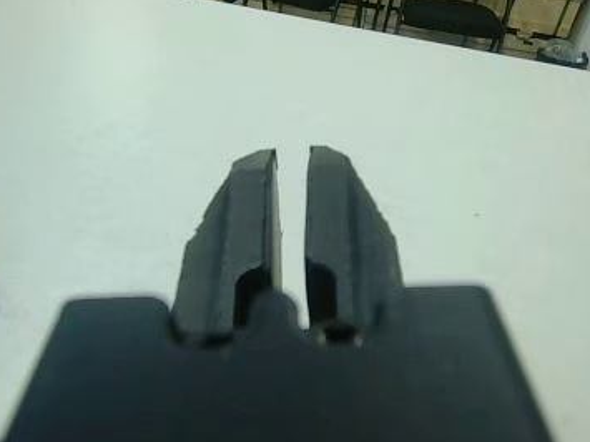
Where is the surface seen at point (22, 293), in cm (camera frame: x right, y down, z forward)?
(-12.1, 3.2, 22.0)

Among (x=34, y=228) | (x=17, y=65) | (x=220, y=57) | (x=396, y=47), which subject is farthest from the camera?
(x=396, y=47)

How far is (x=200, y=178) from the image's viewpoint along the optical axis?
307 millimetres

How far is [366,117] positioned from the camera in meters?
0.410

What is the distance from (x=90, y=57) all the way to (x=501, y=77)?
1.382ft

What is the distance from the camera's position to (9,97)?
1.203 feet

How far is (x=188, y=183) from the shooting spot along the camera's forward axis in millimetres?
302

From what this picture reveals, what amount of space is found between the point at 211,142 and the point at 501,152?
0.224 metres

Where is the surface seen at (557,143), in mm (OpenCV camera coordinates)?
(219, -65, 409)

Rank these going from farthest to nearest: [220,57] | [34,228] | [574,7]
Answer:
[574,7], [220,57], [34,228]

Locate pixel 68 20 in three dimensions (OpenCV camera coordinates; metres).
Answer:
(-0.248, -0.220, 0.523)

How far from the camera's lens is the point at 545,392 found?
21.2cm

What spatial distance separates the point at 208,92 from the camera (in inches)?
16.29

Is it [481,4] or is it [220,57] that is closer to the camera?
[220,57]

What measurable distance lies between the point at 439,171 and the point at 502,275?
0.103 meters

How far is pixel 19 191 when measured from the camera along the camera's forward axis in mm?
277

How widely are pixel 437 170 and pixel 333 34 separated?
316 millimetres

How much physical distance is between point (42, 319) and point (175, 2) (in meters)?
0.535

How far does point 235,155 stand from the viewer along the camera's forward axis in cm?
33.6

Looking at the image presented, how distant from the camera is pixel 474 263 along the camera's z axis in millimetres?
273

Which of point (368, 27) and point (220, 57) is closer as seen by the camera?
point (220, 57)

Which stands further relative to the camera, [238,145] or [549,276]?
[238,145]

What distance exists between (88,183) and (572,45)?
2.692 m
